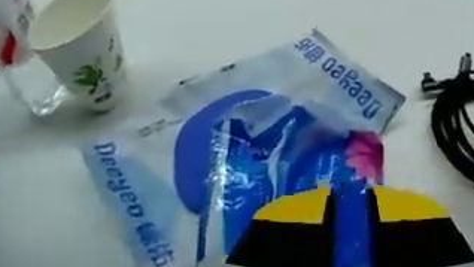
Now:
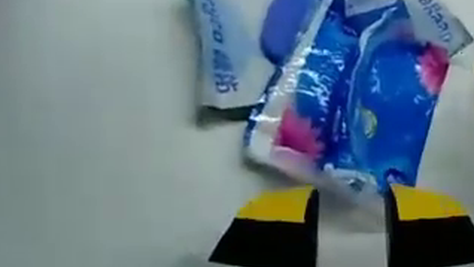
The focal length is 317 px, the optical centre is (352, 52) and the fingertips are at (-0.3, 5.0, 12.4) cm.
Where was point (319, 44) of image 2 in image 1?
[233, 179]
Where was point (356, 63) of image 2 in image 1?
[273, 194]
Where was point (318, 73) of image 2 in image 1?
[242, 212]
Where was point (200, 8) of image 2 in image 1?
[107, 187]
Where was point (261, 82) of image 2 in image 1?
[193, 238]
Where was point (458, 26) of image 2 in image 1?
[383, 88]
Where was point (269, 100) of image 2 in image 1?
[204, 253]
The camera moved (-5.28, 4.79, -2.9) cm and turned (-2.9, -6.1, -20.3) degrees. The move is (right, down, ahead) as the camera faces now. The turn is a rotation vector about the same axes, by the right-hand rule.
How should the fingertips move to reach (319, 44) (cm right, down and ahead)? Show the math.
Same point in image 1: (233, 179)
Lens distortion: too large to triangulate
Estimated depth ≈ 20.4 cm
Right of the camera = (x − centre x) × depth ÷ focal length = (319 − 352) × 20.4 ÷ 317 = -2.1 cm
Down from the camera = (y − centre y) × depth ÷ focal length = (44 − 52) × 20.4 ÷ 317 = -0.5 cm
Offset = (right, down, depth) − fingertips = (-2.1, -0.5, 20.4) − (-0.3, 5.0, 12.4) = (-1.8, -5.5, 8.0) cm
Between the fingers? no
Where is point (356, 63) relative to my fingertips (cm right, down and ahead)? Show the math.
Same point in image 1: (273, 194)
Lens distortion: too large to triangulate
Estimated depth ≈ 19.3 cm
Right of the camera = (x − centre x) × depth ÷ focal length = (356 − 352) × 19.3 ÷ 317 = 0.2 cm
Down from the camera = (y − centre y) × depth ÷ focal length = (63 − 52) × 19.3 ÷ 317 = 0.7 cm
Offset = (right, down, depth) − fingertips = (0.2, 0.7, 19.3) − (-0.3, 5.0, 12.4) = (0.5, -4.3, 6.9) cm
Between the fingers? no
